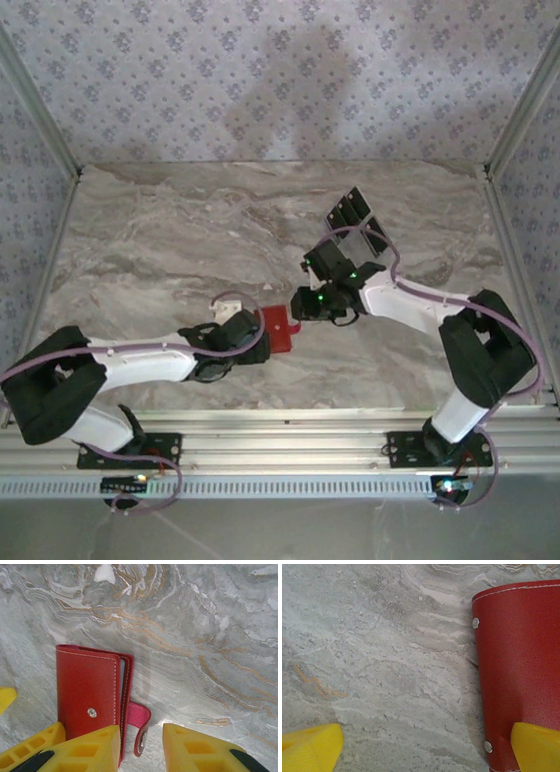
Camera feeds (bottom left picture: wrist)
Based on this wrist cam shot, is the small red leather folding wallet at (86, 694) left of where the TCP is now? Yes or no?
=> Yes.
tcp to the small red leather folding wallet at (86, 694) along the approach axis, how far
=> 0.046 m.
